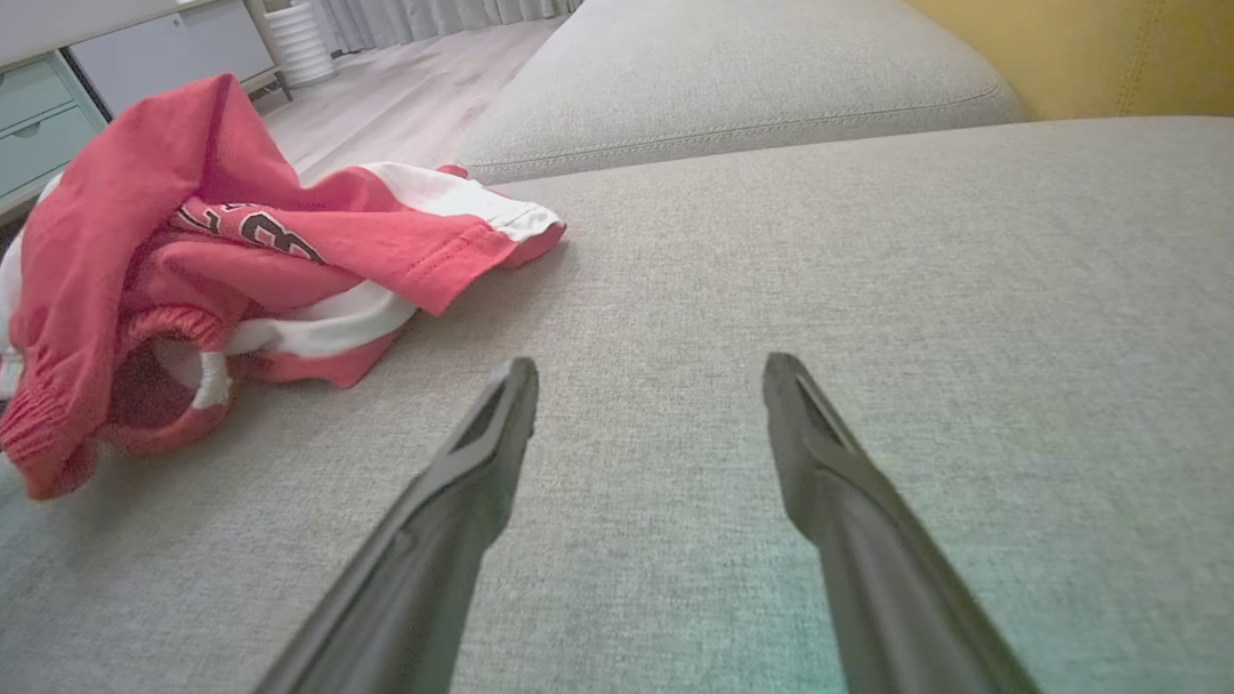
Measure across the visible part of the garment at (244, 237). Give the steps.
Actual span ≈ 11.3 cm
Opposite edges: (187, 84), (298, 379)
Span in pixels = √((298 − 187)² + (379 − 84)²) = 315 px
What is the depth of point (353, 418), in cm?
19.2
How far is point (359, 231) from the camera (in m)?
0.200
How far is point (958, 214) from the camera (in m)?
0.240
